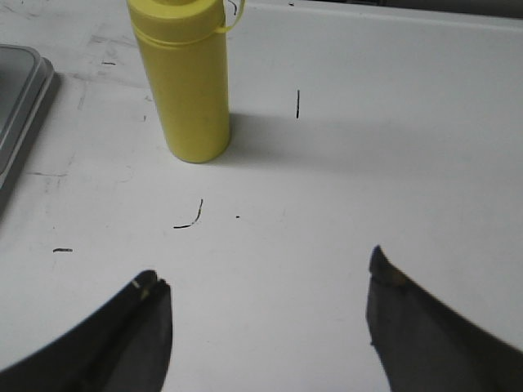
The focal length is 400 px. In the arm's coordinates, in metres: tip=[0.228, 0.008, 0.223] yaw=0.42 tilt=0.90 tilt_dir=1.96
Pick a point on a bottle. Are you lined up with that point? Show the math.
Bottle: pixel (181, 33)
Going straight down, the gripper lands at: (258, 377)
Offset right in the picture ≈ -0.048 m
Offset up in the picture ≈ 0.178 m
Picture right, in the arm's axes = (cos(yaw), sin(yaw)) = (cos(0.42), sin(0.42)) = (0.913, 0.408)
Picture up, in the arm's axes = (-sin(yaw), cos(yaw)) = (-0.408, 0.913)
Move = offset right · picture right + offset up · picture up = -0.048 · (0.913, 0.408) + 0.178 · (-0.408, 0.913) = (-0.116, 0.143) m
Target = tip + move = (0.228, 0.008) + (-0.116, 0.143) = (0.112, 0.151) m
Length of the move = √((-0.116)² + 0.143²) = 0.184 m
Lined up (within 0.02 m)? 0.184 ≥ 0.02, so no
